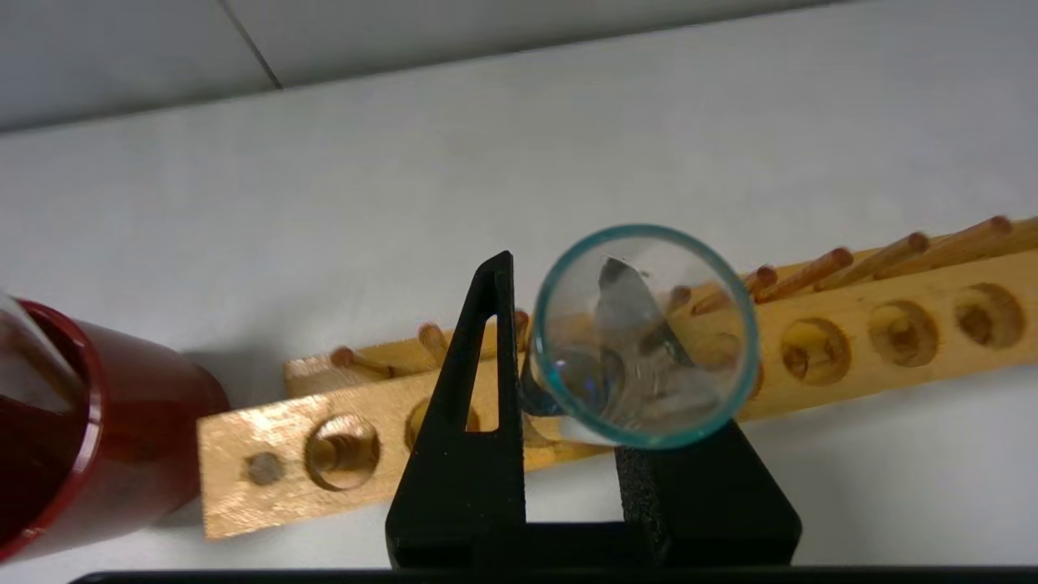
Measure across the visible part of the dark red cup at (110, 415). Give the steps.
Actual size ≈ 6.9 cm
Edges: (81, 545), (128, 336)
Size in the image = √((128 - 81)² + (545 - 336)²) = 214 px
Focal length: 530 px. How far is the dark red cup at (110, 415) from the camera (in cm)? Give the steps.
Depth = focal length · actual size / size in the image = 530 · 6.9 / 214 = 17.1 cm
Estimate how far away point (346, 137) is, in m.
0.283
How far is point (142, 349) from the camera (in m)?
0.193
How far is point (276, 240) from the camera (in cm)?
26.6
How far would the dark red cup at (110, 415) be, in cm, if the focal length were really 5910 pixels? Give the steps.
Depth = focal length · actual size / size in the image = 5910 · 6.9 / 214 = 190.6 cm
